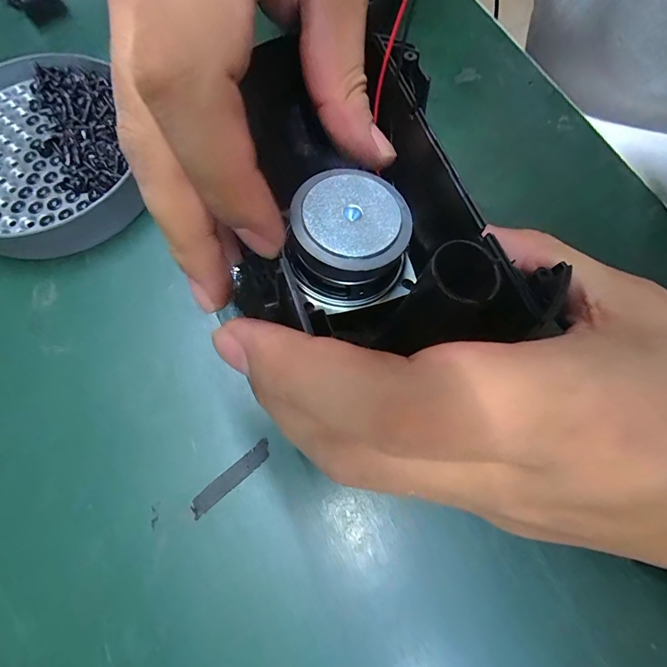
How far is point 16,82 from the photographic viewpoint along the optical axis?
0.674 ft

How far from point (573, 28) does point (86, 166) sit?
28.0 cm

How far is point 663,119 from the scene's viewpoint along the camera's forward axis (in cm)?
19.6

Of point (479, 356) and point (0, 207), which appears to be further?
point (0, 207)

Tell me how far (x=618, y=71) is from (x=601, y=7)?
33mm

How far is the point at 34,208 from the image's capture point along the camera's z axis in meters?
0.18

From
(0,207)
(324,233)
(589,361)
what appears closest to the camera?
(589,361)

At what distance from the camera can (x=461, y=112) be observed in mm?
215

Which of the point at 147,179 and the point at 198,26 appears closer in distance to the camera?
the point at 198,26

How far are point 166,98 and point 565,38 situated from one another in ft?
0.86

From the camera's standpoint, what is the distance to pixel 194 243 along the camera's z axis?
0.380ft

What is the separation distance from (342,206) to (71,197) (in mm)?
142

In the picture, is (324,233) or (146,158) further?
(324,233)

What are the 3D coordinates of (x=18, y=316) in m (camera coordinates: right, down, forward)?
(-0.149, -0.008, 0.177)

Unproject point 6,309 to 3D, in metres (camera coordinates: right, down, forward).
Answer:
(-0.156, -0.011, 0.178)

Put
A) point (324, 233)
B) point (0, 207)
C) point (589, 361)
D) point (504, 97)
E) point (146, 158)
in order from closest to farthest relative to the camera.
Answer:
point (589, 361)
point (146, 158)
point (324, 233)
point (0, 207)
point (504, 97)

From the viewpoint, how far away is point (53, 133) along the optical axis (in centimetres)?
19.3

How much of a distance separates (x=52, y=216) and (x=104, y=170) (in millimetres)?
33

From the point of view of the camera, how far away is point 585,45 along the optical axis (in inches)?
8.50

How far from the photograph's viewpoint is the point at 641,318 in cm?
9.9

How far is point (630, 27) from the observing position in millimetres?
192

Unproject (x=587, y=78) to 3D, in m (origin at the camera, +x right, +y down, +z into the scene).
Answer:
(0.152, -0.152, 0.224)

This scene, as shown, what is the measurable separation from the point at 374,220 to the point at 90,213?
13.2cm
